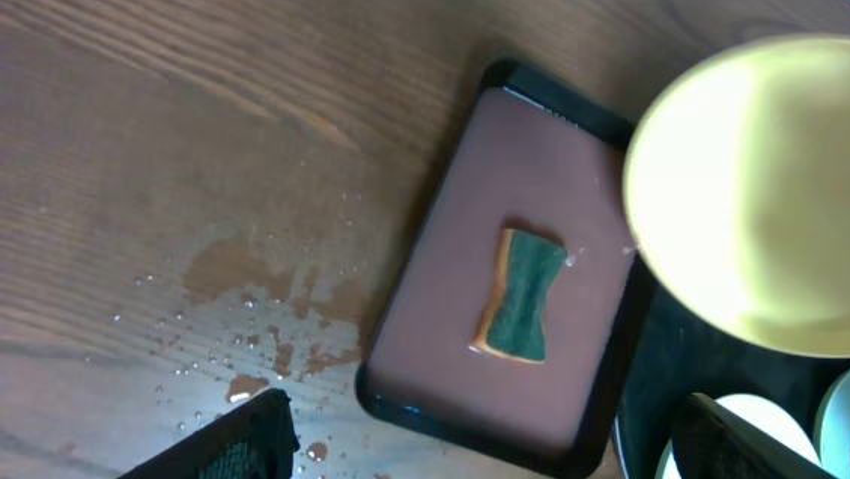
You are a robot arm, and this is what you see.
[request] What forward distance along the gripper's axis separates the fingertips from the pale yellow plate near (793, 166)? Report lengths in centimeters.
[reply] 20.2 cm.
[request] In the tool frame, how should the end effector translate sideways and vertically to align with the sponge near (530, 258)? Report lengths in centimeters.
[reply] Right: 3.4 cm, down: 9.9 cm.
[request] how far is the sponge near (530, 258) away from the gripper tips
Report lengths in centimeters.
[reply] 27.6 cm.
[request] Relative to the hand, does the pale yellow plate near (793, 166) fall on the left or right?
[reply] Right.
